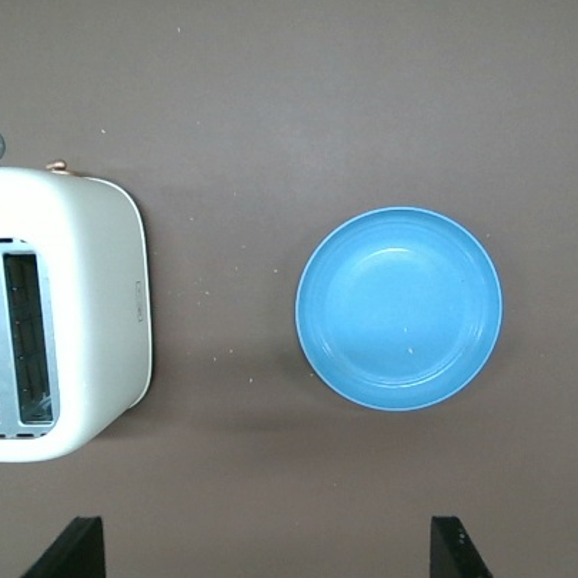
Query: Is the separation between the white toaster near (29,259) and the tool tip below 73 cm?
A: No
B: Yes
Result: B
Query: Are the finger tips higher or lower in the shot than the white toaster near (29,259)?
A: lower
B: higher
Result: A
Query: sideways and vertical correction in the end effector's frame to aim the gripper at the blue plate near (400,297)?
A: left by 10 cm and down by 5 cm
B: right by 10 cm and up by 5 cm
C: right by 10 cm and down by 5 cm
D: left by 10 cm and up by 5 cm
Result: B
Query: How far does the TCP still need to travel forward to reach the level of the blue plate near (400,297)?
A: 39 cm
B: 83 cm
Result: A
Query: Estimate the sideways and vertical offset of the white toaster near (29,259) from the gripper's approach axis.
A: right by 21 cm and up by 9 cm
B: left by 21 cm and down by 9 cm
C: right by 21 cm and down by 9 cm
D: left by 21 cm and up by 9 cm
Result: D
